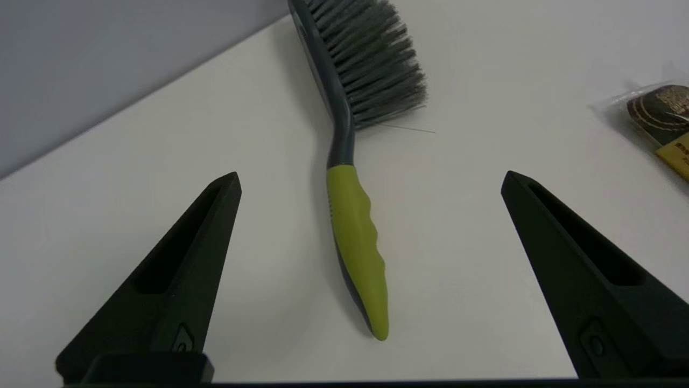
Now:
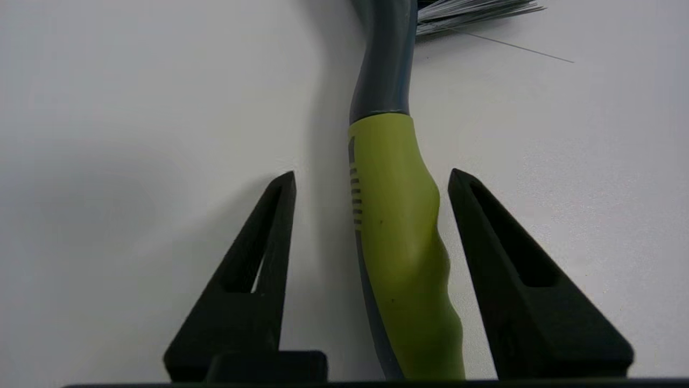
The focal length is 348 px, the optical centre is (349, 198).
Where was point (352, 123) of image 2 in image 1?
[318, 176]
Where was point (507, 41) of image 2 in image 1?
[406, 126]
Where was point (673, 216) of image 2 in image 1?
hidden
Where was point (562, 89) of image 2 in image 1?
[439, 148]
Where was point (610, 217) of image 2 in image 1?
[469, 215]
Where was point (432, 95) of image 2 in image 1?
[367, 158]
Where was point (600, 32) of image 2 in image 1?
[460, 116]
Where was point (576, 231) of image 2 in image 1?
[449, 224]
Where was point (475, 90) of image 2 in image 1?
[390, 153]
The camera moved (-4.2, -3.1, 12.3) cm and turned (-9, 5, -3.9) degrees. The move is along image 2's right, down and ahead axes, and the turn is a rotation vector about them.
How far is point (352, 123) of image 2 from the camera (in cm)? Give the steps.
Match in image 1: (318, 176)
Lens distortion: small
Corrected for the turn = (318, 176) rotated by (9, -5, 3.9) degrees = (289, 116)
Shift in x = 289 − 352 = -63 px
Pixels from centre = 289 − 349 = -60 px
Depth = (focal length × move right − pixels from centre × move ahead) ÷ shift = (348 × (-4.2) − (-60) × 12.3) ÷ (-63) = (-1461.6 − (-738)) ÷ (-63) = -723.6 ÷ (-63) = 11.5 cm
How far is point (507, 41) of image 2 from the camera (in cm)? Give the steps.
Match in image 1: (406, 126)
Lens distortion: small
Corrected for the turn = (406, 126) rotated by (9, -5, 3.9) degrees = (384, 71)
Shift in x = 384 − 507 = -123 px
Pixels from centre = 384 − 349 = 35 px
Depth = (focal length × move right − pixels from centre × move ahead) ÷ shift = (348 × (-4.2) − 35 × 12.3) ÷ (-123) = (-1461.6 − 430.5) ÷ (-123) = -1892.1 ÷ (-123) = 15.4 cm
